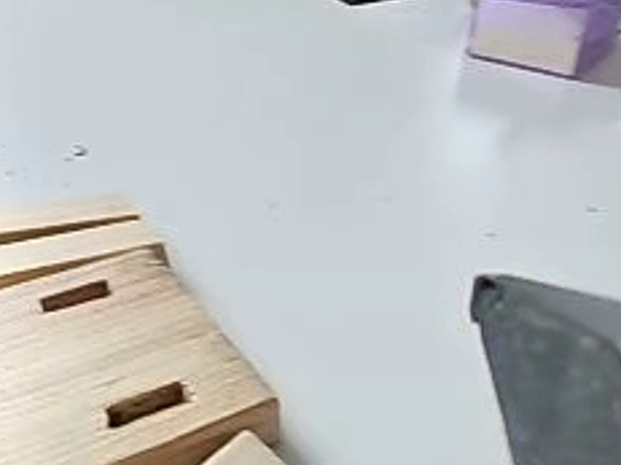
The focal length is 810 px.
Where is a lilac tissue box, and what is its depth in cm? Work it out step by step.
Position in the image: (560, 30)
Opposite edges: (480, 0), (620, 31)
Apparent size = sqrt((620 - 480)^2 + (31 - 0)^2) = 143 px
Physical size: about 12.3 cm
Depth = focal length * physical size / apparent size = 810 * 12.3 / 143 = 69.7 cm
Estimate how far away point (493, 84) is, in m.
0.680
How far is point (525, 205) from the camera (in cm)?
51.2
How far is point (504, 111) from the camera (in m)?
0.633
